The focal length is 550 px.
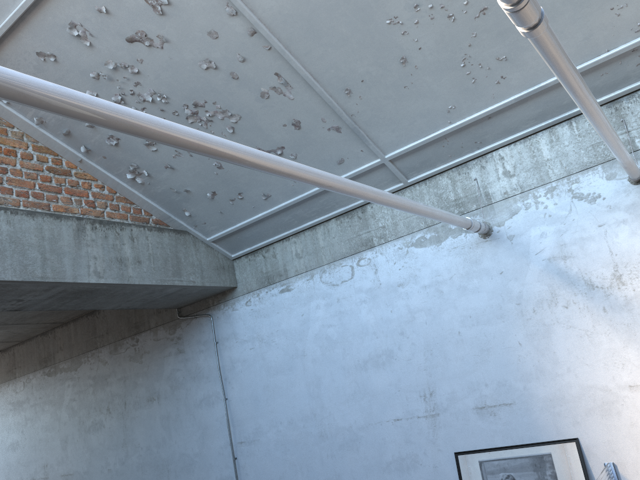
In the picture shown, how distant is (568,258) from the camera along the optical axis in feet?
15.3

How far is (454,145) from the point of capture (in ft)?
16.8

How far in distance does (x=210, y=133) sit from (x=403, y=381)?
303 centimetres

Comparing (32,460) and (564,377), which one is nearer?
(564,377)

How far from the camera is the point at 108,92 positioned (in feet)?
16.0

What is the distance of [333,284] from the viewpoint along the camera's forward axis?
604 cm

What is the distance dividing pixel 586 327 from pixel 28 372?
353 inches

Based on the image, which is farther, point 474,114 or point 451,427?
point 451,427

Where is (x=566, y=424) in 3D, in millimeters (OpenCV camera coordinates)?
(2031, 1516, 4567)

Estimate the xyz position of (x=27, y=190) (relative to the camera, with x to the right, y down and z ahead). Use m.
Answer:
(-2.73, -0.46, 5.17)

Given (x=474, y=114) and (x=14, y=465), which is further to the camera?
(x=14, y=465)

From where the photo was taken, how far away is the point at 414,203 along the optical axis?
3.84m

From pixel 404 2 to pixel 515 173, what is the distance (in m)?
1.88

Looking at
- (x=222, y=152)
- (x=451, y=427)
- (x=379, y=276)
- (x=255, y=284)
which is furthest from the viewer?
(x=255, y=284)

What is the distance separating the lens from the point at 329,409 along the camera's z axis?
5932 millimetres

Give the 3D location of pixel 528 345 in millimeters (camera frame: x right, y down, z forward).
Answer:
(1803, 911, 4795)

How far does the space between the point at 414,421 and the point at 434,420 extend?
211mm

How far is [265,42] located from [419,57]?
1.21 m

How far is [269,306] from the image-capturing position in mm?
6543

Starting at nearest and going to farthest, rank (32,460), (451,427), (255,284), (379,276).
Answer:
(451,427) → (379,276) → (255,284) → (32,460)

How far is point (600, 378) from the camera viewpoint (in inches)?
175

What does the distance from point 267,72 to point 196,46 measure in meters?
0.60

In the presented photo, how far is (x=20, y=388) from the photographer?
971 centimetres
